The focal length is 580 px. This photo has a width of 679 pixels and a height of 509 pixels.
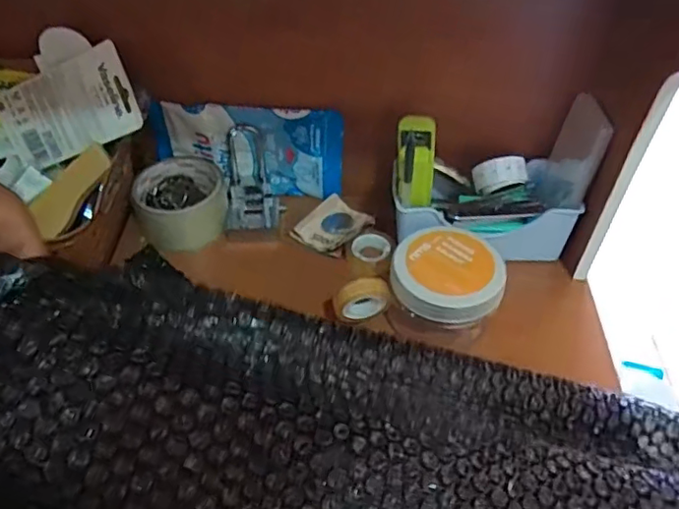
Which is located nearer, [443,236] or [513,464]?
[513,464]

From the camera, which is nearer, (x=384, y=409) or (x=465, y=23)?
(x=384, y=409)

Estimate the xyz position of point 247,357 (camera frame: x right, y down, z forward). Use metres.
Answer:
(-0.055, 0.062, 0.352)

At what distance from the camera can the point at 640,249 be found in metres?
2.11

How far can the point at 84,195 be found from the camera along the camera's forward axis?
1.640 feet

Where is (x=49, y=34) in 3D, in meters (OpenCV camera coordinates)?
(-0.238, -0.181, 0.480)

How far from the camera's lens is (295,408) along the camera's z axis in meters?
0.31

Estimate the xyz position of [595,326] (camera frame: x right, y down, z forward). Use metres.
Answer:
(0.217, 0.061, 0.494)

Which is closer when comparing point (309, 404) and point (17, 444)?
point (17, 444)

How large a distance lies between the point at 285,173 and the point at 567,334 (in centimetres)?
30.4

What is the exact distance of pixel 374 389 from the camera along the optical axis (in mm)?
370

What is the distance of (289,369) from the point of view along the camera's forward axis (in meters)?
0.36

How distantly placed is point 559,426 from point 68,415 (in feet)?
1.00

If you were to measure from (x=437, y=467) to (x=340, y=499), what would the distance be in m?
0.06

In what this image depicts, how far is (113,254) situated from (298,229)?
17.7cm

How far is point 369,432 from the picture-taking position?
12.41 inches

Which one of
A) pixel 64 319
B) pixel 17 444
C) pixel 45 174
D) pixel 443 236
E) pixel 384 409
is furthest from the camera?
pixel 45 174

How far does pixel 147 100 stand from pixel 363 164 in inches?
8.22

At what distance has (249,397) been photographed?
306 mm

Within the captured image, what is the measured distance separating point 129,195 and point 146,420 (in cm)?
31.8

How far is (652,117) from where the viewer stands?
0.40 m

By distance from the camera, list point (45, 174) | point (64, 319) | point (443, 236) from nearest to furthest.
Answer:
point (64, 319) < point (443, 236) < point (45, 174)

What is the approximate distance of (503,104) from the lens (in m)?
0.54
